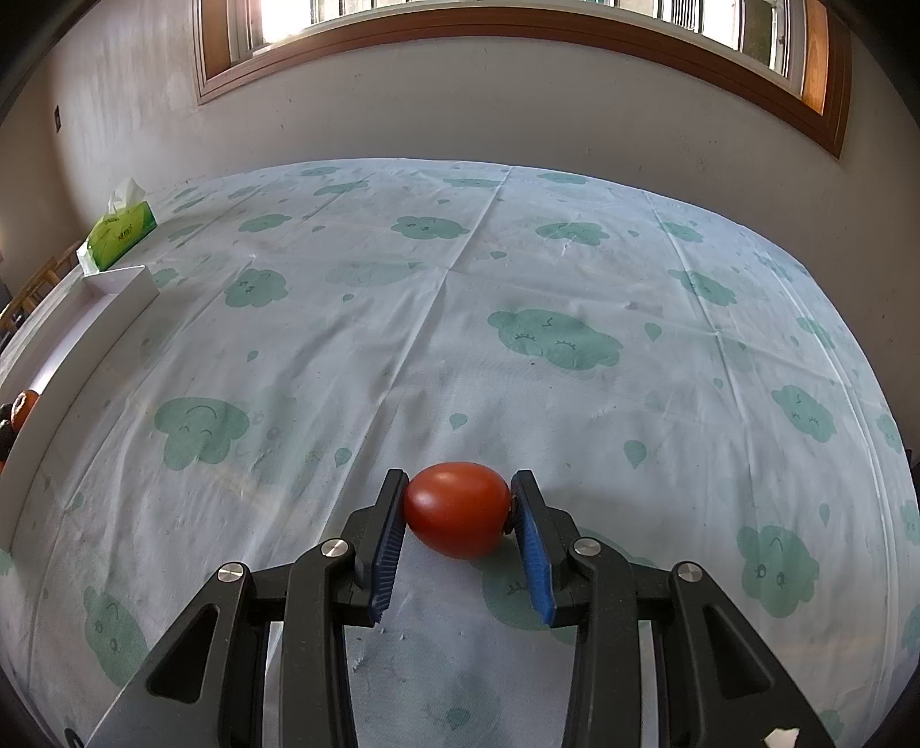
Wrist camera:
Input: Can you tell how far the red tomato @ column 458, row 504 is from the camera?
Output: I'd estimate 9.5 cm.
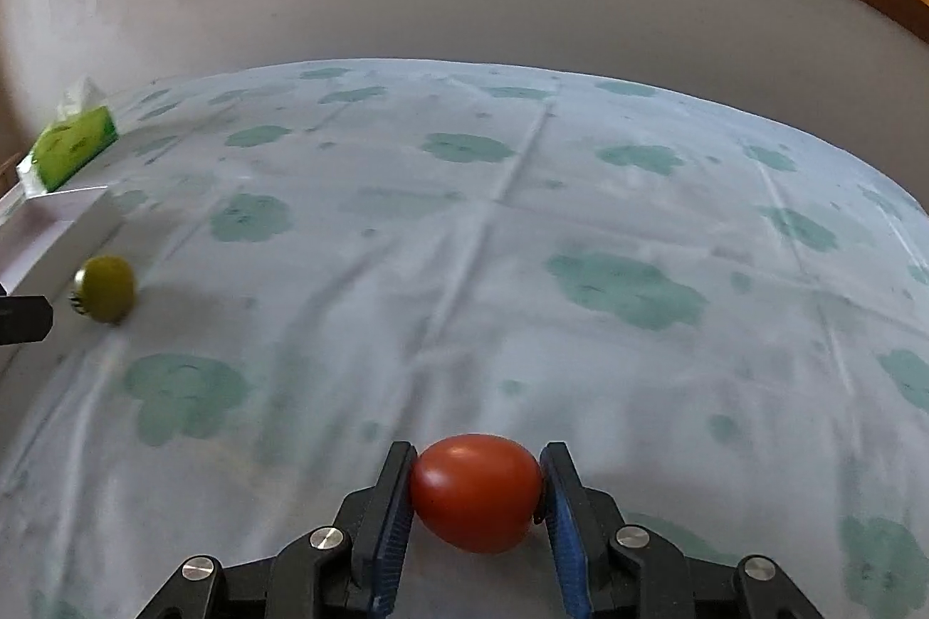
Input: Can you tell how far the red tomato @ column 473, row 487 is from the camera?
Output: I'd estimate 9.5 cm.
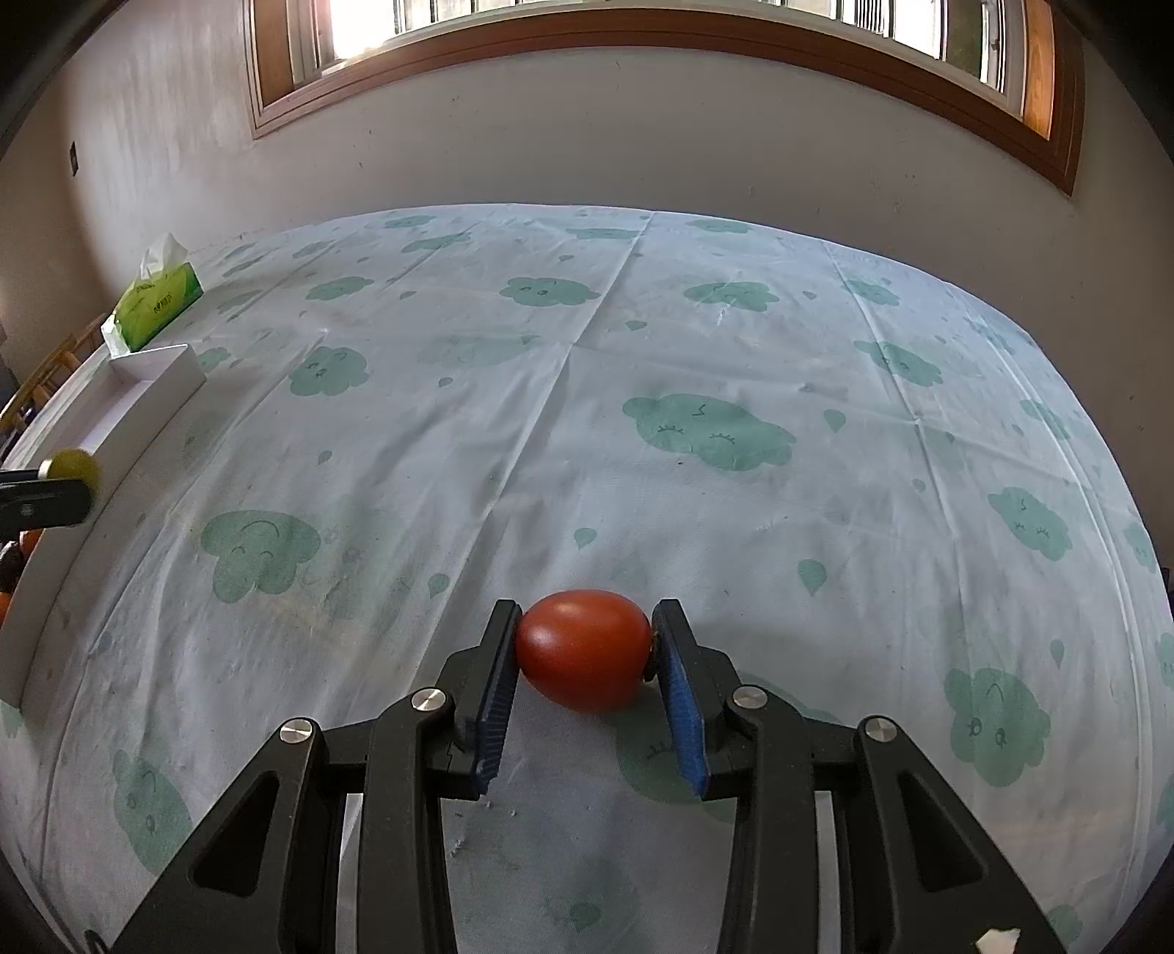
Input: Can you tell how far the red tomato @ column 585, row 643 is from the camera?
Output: I'd estimate 9.5 cm.
